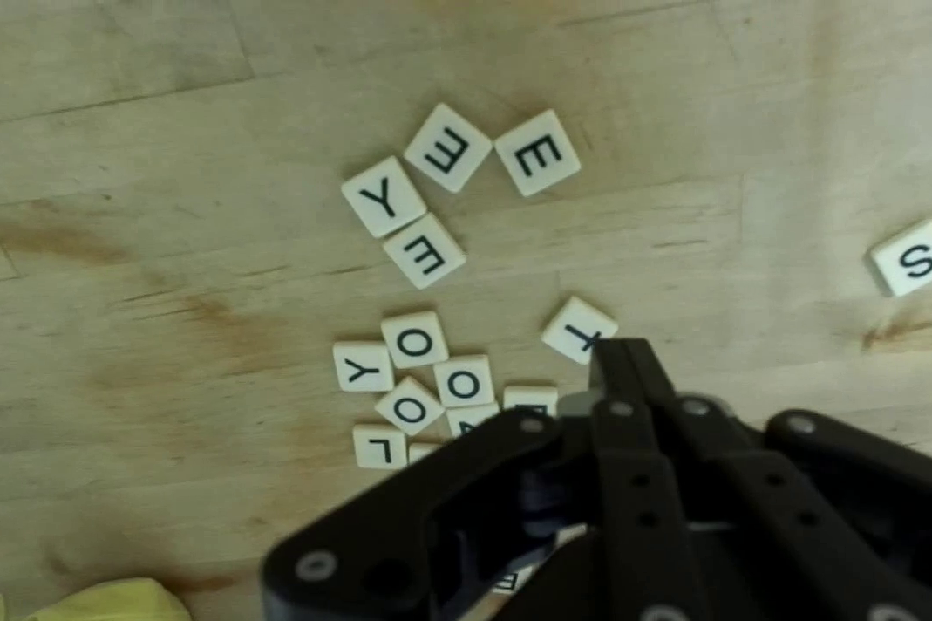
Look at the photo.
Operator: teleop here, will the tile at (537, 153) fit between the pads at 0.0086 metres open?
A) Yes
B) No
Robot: B
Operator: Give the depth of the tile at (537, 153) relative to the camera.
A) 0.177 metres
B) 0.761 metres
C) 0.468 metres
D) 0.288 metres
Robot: A
